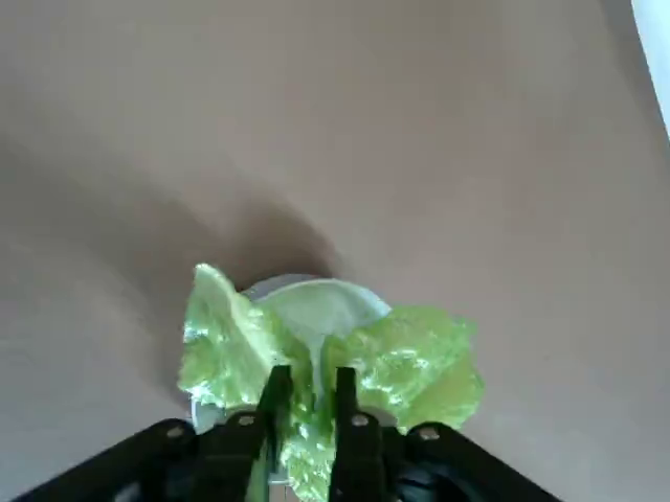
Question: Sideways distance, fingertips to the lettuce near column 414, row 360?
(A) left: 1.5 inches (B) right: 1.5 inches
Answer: (B) right: 1.5 inches

